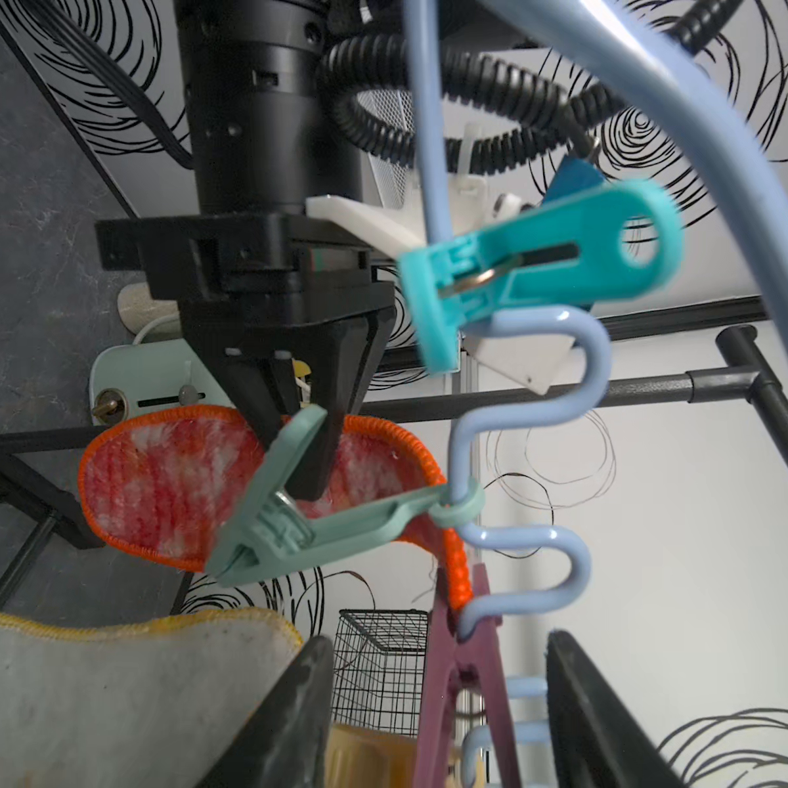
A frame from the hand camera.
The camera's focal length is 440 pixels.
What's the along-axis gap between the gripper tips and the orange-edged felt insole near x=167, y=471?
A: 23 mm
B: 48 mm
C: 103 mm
C: 103 mm

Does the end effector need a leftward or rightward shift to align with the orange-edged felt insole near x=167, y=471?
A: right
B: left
B: left

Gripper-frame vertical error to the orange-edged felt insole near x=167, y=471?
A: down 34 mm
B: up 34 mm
A: down 34 mm

